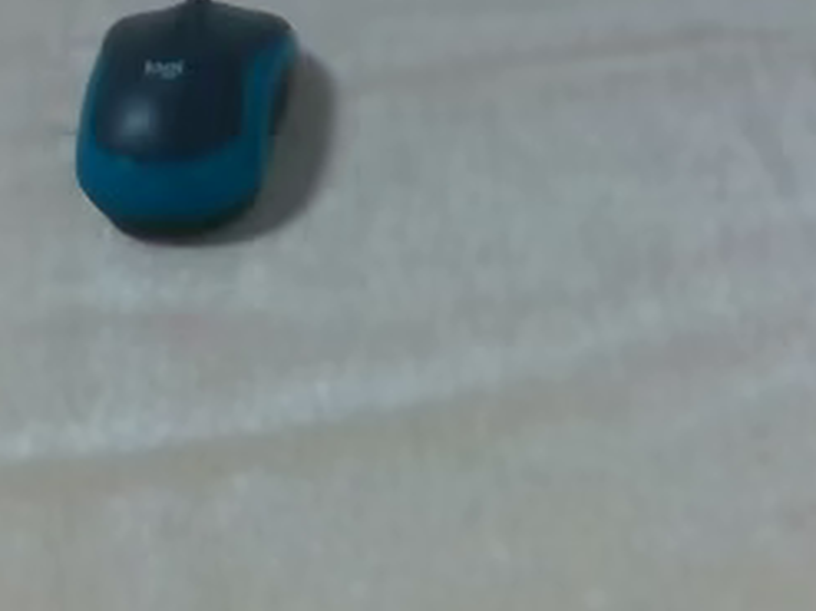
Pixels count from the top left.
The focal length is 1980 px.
<question>How much jaw opening does the mouse require in millimetres? No need to be exact.</question>
<answer>53 mm</answer>
